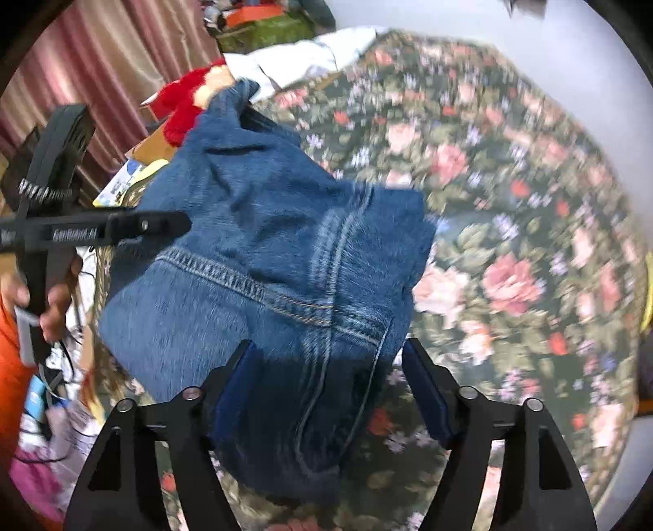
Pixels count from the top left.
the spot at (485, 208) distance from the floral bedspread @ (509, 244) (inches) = 1.8
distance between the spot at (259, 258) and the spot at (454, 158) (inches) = 9.8
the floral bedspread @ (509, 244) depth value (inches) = 7.7
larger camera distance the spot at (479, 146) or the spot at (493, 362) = spot at (479, 146)
